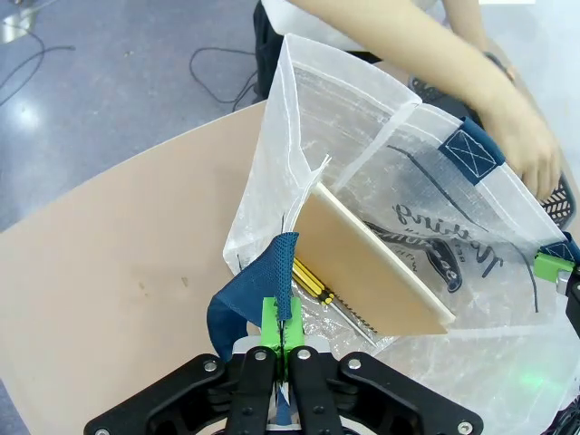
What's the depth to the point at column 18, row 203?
~1167 millimetres
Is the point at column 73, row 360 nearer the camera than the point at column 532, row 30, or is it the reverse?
The point at column 73, row 360
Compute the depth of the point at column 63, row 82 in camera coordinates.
~1306 millimetres
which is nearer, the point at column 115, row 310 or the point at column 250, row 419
The point at column 250, row 419
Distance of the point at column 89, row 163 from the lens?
~1250 millimetres
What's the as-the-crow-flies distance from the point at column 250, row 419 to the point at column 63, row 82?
~1831 millimetres
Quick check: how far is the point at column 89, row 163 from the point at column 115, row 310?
~1127 millimetres
